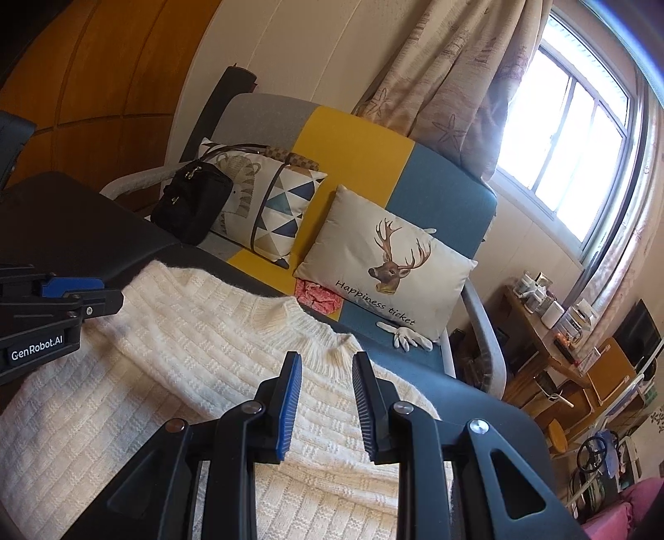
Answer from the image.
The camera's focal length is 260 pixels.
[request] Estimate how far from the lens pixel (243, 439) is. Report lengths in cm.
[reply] Roughly 6.2 cm from the viewpoint.
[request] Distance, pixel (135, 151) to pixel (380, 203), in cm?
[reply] Close to 126.4 cm.
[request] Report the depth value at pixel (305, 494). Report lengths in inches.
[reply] Maybe 6.9 in.
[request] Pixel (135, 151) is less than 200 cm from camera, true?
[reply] yes
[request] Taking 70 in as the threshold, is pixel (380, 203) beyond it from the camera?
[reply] no
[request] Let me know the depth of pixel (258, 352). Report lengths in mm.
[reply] Close to 260 mm.
